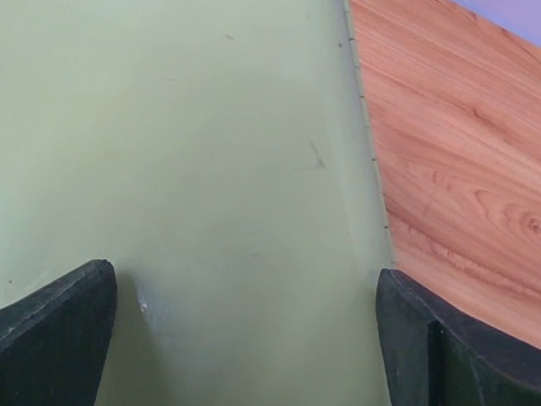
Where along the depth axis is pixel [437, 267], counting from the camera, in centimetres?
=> 37.6 cm.
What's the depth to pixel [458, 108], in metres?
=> 0.422 m.
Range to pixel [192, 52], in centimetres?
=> 17.4 cm.
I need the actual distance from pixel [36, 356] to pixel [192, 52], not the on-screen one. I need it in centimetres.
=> 10.7 cm.
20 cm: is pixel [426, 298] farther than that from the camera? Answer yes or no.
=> No.
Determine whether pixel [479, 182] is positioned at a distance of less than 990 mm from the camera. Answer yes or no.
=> Yes.
